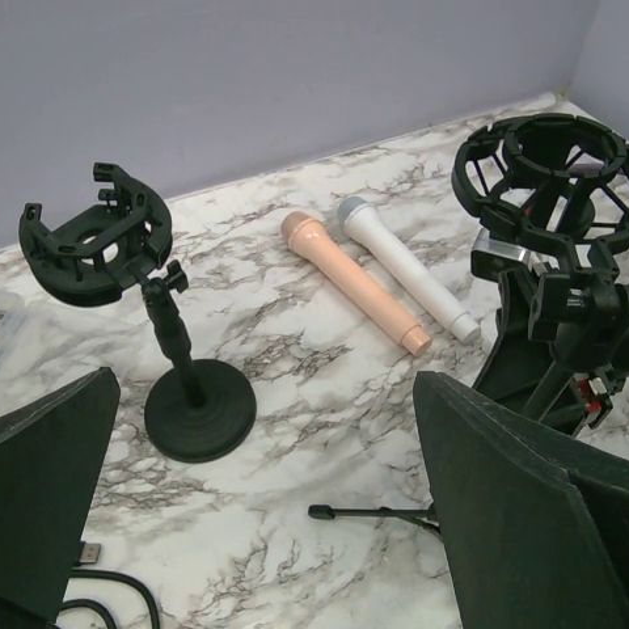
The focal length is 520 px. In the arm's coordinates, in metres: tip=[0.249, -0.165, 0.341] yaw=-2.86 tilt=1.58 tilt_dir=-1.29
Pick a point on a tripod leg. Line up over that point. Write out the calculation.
Tripod leg: pixel (372, 514)
Spot straight below the gripper: (293, 615)
Error right in the image ≈ 0.069 m
Error up in the image ≈ 0.076 m
Image right, in the arm's axes = (cos(yaw), sin(yaw)) = (cos(-2.86), sin(-2.86)) = (-0.961, -0.278)
Image up, in the arm's axes = (-sin(yaw), cos(yaw)) = (0.278, -0.961)
Move = error right × image right + error up × image up = 0.069 × (-0.961, -0.278) + 0.076 × (0.278, -0.961) = (-0.045, -0.092) m
New position = tip + move = (0.249, -0.165) + (-0.045, -0.092) = (0.204, -0.257) m
Length of the move = √((-0.045)² + (-0.092)²) = 0.102 m
Lined up already (within 0.02 m)? 0.102 ≥ 0.02, so no
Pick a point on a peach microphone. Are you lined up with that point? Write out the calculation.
Peach microphone: pixel (353, 279)
Spot straight below the gripper: (293, 615)
Error right in the image ≈ 0.068 m
Error up in the image ≈ 0.323 m
Image right, in the arm's axes = (cos(yaw), sin(yaw)) = (cos(-2.86), sin(-2.86)) = (-0.961, -0.278)
Image up, in the arm's axes = (-sin(yaw), cos(yaw)) = (0.278, -0.961)
Move = error right × image right + error up × image up = 0.068 × (-0.961, -0.278) + 0.323 × (0.278, -0.961) = (0.024, -0.329) m
New position = tip + move = (0.249, -0.165) + (0.024, -0.329) = (0.273, -0.494) m
Length of the move = √(0.024² + (-0.329)²) = 0.330 m
Lined up (within 0.02 m)? 0.330 ≥ 0.02, so no
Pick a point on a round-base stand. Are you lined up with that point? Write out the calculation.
Round-base stand: pixel (199, 413)
Spot straight below the gripper: (293, 615)
Error right in the image ≈ -0.088 m
Error up in the image ≈ 0.168 m
Image right, in the arm's axes = (cos(yaw), sin(yaw)) = (cos(-2.86), sin(-2.86)) = (-0.961, -0.278)
Image up, in the arm's axes = (-sin(yaw), cos(yaw)) = (0.278, -0.961)
Move = error right × image right + error up × image up = -0.088 × (-0.961, -0.278) + 0.168 × (0.278, -0.961) = (0.131, -0.137) m
New position = tip + move = (0.249, -0.165) + (0.131, -0.137) = (0.380, -0.302) m
Length of the move = √(0.131² + (-0.137)²) = 0.190 m
Lined up (within 0.02 m)? 0.190 ≥ 0.02, so no
